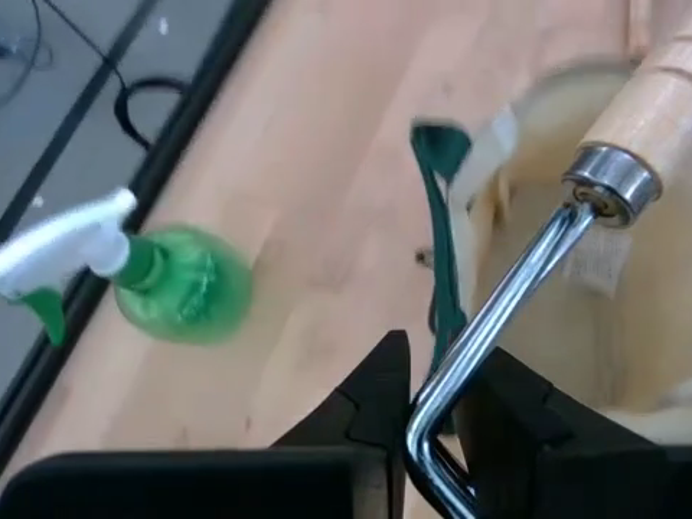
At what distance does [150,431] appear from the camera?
36.6 cm

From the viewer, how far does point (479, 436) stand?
80 millimetres

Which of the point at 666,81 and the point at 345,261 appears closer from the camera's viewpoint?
the point at 666,81

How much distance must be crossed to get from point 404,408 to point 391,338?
0.024 m

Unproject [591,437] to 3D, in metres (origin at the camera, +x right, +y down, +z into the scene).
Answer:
(0.031, 0.023, 0.057)

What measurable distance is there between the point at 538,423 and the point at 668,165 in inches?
1.83

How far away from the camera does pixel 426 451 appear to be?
0.075m

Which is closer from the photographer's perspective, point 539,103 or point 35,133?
point 539,103

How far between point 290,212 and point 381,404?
0.337 meters

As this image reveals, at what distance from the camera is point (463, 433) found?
0.297ft

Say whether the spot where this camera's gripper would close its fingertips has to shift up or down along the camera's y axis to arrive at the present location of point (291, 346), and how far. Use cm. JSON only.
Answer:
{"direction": "down", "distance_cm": 4.7}

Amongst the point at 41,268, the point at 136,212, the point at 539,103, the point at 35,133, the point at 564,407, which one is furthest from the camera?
the point at 35,133

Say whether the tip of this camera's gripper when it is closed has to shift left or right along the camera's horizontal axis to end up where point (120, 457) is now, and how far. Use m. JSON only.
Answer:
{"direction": "left", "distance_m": 0.035}

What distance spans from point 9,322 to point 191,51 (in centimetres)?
101.0

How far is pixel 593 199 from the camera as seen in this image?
0.247ft

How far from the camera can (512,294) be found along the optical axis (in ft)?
0.257

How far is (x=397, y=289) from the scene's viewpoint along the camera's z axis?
35.8 cm

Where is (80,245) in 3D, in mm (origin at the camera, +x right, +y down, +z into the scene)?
(-141, -7, 258)

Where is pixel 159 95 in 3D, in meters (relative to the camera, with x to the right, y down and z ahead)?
(-0.580, -0.511, 1.502)

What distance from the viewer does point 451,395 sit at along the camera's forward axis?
0.252 feet

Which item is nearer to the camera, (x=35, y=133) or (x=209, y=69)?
(x=209, y=69)

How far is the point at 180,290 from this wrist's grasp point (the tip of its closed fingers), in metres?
0.256

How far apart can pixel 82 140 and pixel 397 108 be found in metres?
1.509

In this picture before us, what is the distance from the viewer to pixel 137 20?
169.3 centimetres

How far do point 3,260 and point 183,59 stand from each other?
1.561m

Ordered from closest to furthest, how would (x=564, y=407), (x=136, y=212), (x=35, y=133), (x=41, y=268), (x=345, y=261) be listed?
(x=564, y=407) < (x=41, y=268) < (x=345, y=261) < (x=136, y=212) < (x=35, y=133)

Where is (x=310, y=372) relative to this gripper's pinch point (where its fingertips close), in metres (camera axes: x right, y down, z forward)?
(-0.044, 0.065, 0.245)
